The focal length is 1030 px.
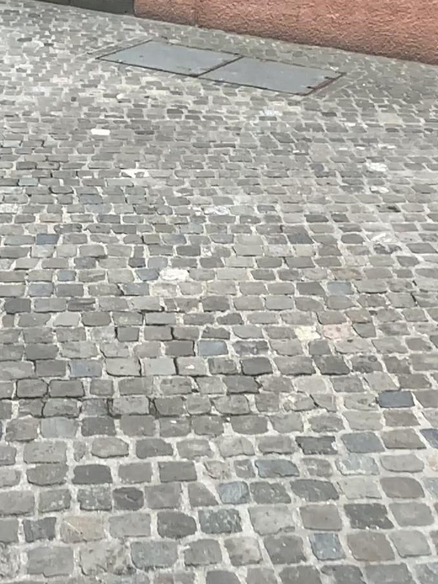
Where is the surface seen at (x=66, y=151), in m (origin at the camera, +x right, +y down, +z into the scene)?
(-0.68, -0.63, 4.59)

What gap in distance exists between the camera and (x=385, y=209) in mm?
4126

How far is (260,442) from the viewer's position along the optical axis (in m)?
2.65

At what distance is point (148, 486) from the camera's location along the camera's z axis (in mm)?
2456

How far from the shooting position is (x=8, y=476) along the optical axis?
2456 millimetres

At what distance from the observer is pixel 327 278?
3540 millimetres

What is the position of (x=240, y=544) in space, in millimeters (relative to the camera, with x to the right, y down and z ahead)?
(47, 554, 2270)

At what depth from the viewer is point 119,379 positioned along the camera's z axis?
2.89m

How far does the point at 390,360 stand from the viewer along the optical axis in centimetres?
305

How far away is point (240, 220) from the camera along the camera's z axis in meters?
3.97

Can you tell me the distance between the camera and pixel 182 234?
150 inches
